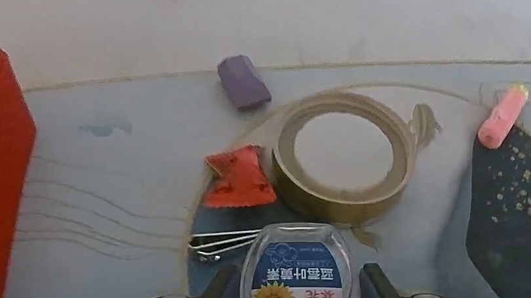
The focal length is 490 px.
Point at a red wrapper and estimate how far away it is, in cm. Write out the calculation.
Pixel: (239, 177)
Endpoints: (208, 188), (264, 172)
Apparent size = √((264 − 208)² + (188 − 172)²) = 58 px
Physical size ≈ 2.9 cm
Depth = focal length × physical size / apparent size = 490 × 2.9 / 58 = 24.5 cm
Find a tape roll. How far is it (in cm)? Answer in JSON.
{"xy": [344, 162], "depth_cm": 25.4}
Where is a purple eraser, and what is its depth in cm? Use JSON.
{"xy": [244, 82], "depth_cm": 29.3}
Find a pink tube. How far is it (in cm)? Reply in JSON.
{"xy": [503, 115], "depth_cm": 29.3}
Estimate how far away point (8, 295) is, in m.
0.208
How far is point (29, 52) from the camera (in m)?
0.317
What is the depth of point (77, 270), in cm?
22.2
